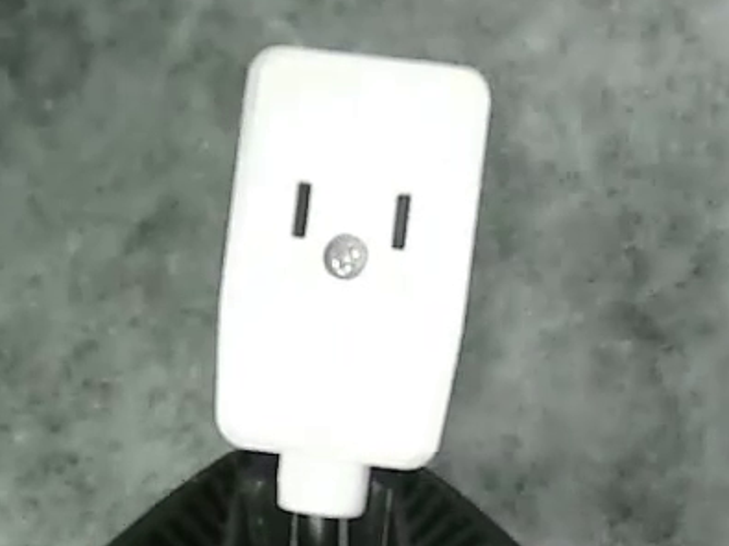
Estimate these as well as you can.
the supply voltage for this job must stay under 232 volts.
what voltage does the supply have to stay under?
232 volts
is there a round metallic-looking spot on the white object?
yes, there's a small round grey one near the middle.
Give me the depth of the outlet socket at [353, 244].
About 101 mm
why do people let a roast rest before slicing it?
resting helps the meat hold on to its juices when you cut it.
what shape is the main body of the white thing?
rectangle with rounded corners
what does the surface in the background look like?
it's a mottled grey-green with blotchy lighter and darker patches.
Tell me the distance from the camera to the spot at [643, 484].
About 140 mm
